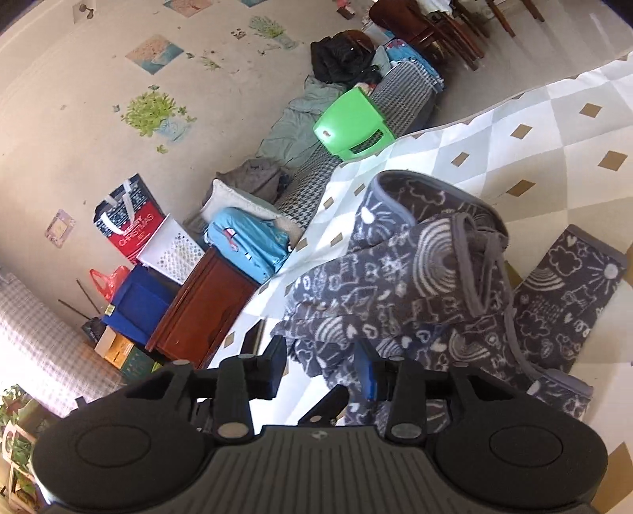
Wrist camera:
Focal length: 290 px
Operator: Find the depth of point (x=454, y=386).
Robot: Its depth is about 75 mm.
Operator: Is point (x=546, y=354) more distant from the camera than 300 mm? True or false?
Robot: False
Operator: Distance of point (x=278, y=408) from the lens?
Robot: Close to 453 mm.
